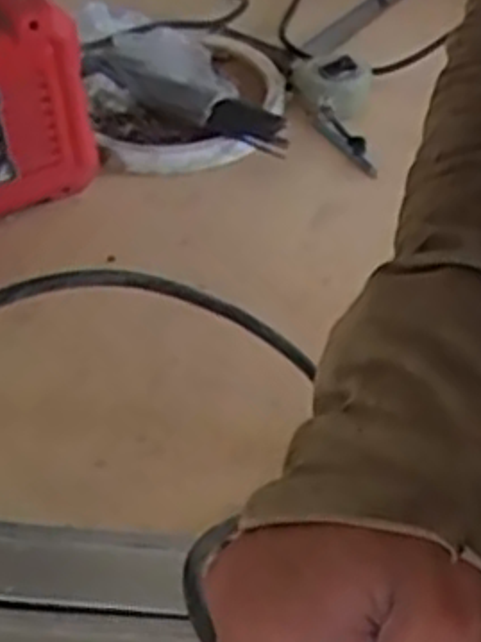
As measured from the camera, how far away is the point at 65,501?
0.630 metres

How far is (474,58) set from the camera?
392mm

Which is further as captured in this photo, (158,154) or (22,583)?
(158,154)

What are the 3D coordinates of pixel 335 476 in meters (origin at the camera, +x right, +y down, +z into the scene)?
(0.025, 0.042, 0.271)

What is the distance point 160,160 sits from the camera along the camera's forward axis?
2.912ft

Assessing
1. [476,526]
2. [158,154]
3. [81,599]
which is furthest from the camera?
[158,154]

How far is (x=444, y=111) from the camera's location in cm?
38.5

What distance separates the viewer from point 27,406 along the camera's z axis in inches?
27.36

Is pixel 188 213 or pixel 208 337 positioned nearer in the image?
pixel 208 337

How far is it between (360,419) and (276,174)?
0.597 meters

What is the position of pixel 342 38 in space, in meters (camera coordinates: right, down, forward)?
(0.106, -0.291, 1.065)

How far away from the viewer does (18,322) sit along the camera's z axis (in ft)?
2.419

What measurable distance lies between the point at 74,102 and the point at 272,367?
27.9 cm

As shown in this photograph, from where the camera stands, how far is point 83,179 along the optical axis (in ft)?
2.845

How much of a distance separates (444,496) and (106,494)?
0.408 m

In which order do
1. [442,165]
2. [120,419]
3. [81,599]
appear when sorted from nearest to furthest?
[442,165] < [81,599] < [120,419]

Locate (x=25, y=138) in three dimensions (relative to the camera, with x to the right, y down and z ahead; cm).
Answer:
(-16.5, -14.1, 81.6)

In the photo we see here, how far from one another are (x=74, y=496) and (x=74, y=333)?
14.4cm

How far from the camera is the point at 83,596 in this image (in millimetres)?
560

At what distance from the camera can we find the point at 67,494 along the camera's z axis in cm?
63.4

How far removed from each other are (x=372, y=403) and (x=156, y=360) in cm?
45.0

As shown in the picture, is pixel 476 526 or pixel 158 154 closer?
pixel 476 526

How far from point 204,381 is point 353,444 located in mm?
433
